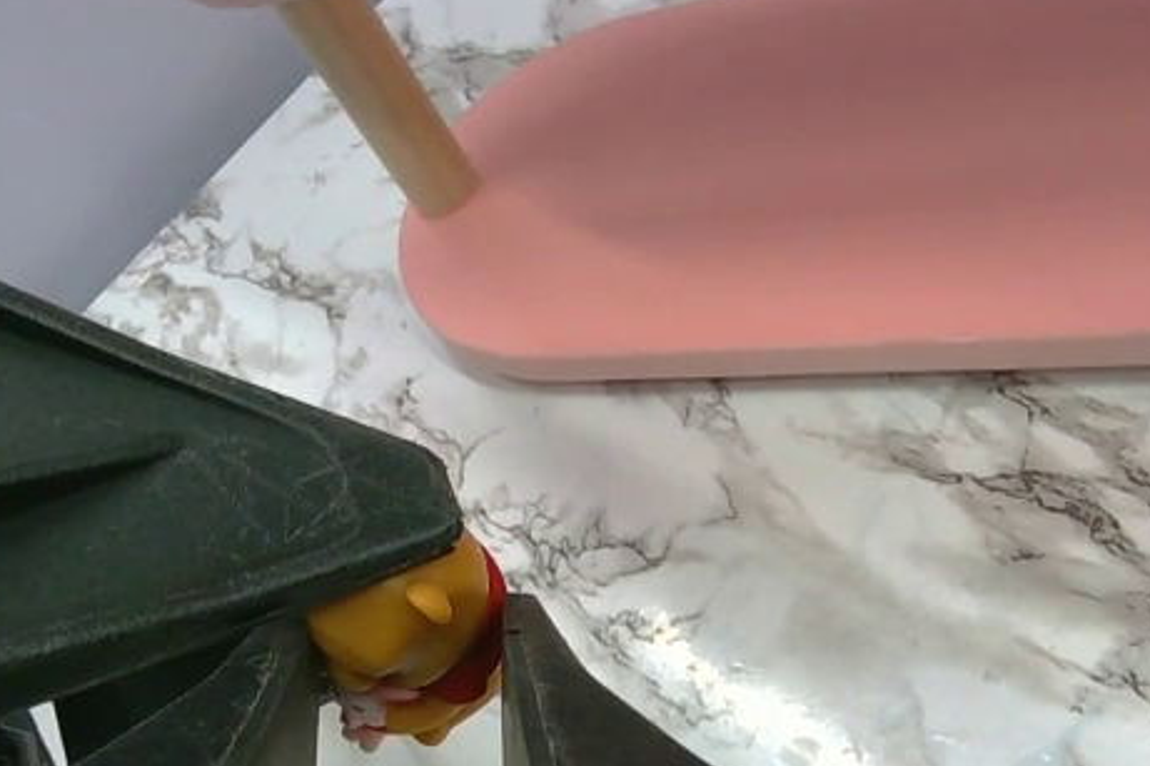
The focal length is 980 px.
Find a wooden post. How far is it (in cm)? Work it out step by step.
Pixel: (380, 101)
Edges: (350, 119), (415, 77)
Size in the image = sqrt((415 - 350)^2 + (119 - 77)^2) = 77 px
Physical size ≈ 2.9 cm
Distance from the camera = focal length * physical size / size in the image = 980 * 2.9 / 77 = 36.9 cm
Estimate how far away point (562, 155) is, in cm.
39.7
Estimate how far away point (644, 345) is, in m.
0.333
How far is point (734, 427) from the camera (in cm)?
33.4
